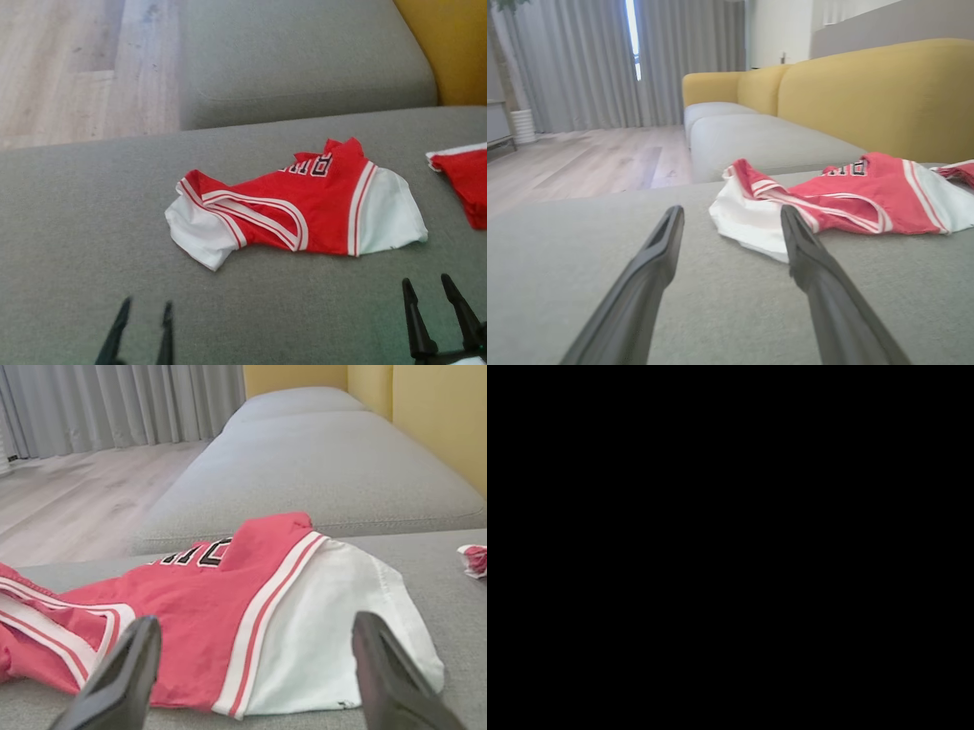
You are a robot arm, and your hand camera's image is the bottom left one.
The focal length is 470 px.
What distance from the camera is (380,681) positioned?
84 mm

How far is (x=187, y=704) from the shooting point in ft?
0.819

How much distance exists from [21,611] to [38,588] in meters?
0.026

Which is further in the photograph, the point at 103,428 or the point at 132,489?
the point at 103,428

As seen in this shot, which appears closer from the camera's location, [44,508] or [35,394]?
[44,508]

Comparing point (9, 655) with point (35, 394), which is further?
point (35, 394)

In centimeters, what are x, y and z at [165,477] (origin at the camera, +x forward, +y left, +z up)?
(262.8, 42.4, 37.8)

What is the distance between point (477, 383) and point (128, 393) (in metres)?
3.332

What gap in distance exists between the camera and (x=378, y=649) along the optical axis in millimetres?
91

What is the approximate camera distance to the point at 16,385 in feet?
12.521

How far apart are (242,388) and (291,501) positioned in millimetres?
3135

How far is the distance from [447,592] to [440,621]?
0.042m

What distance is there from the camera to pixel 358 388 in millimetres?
2218

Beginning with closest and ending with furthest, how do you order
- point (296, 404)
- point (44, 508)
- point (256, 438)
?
1. point (256, 438)
2. point (296, 404)
3. point (44, 508)

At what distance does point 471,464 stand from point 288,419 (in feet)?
2.360

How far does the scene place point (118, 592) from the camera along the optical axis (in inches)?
13.66

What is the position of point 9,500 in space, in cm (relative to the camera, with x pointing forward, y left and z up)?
(259.2, 126.0, 25.1)

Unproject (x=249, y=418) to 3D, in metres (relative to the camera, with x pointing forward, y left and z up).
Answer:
(1.769, -0.020, 0.468)

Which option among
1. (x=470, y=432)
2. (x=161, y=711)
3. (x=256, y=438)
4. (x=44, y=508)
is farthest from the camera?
(x=44, y=508)

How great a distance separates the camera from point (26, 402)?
3853 millimetres

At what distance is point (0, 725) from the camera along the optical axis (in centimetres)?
26.1

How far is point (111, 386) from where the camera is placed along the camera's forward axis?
3.745 m

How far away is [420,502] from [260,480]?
0.258 meters
